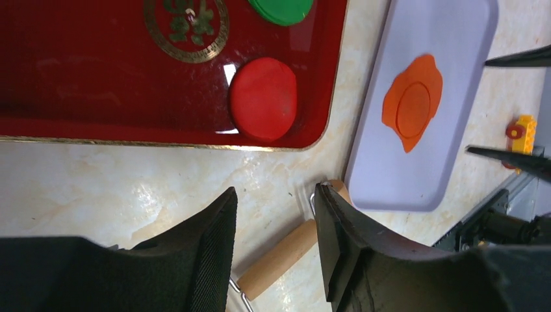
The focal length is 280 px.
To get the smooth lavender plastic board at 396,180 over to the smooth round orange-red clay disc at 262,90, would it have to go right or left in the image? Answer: left
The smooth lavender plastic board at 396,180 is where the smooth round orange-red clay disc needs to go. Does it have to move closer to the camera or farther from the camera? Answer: farther
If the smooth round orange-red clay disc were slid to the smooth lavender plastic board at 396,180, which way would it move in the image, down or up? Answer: down
